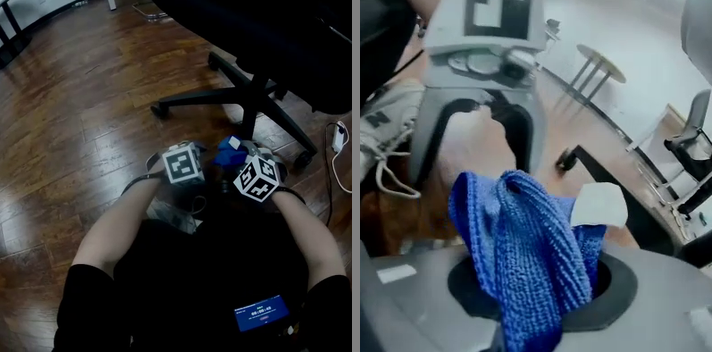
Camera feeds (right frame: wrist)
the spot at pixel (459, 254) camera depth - 6.8 cm
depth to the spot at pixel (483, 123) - 35.2 cm
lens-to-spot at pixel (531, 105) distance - 12.8 cm
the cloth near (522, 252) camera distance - 6.6 cm
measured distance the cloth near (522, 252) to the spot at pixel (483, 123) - 37.0 cm
